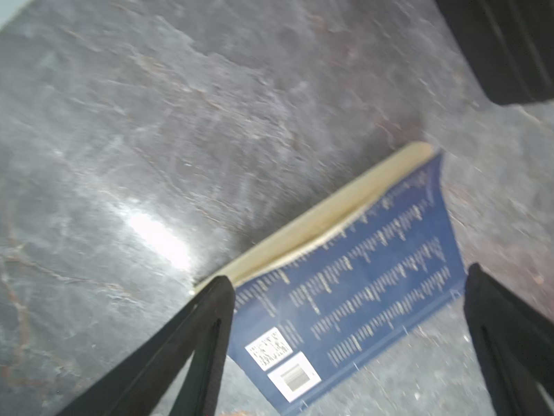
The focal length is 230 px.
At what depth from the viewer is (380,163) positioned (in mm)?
179

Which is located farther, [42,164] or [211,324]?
[42,164]

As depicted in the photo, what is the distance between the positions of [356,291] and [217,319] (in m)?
0.127

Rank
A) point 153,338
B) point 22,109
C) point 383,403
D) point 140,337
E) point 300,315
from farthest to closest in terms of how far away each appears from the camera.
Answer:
point 383,403
point 300,315
point 140,337
point 22,109
point 153,338

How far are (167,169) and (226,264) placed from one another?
0.067 m

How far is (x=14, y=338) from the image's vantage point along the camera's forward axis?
125 mm

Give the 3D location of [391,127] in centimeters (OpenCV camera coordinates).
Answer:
(9.3, -6.1, 18.3)

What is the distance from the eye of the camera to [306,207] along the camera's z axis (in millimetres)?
170

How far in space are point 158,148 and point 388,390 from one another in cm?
26.9

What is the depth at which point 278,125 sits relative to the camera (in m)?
0.160

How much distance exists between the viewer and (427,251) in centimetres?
19.5

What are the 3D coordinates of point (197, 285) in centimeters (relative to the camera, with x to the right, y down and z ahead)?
(-5.0, 4.6, 15.1)

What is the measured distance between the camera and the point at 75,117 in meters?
0.125

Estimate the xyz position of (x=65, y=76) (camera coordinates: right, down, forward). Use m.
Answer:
(-0.109, -0.064, 0.122)

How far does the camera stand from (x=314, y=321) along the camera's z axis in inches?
6.89

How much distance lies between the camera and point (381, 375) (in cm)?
21.1

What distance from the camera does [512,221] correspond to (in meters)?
0.239

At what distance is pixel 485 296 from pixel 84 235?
18.6cm

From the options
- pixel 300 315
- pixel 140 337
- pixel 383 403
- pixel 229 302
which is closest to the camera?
pixel 229 302

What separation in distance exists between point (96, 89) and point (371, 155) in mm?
182

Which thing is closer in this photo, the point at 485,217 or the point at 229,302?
the point at 229,302

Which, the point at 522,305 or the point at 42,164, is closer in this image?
the point at 522,305

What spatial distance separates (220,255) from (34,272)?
9.4 cm
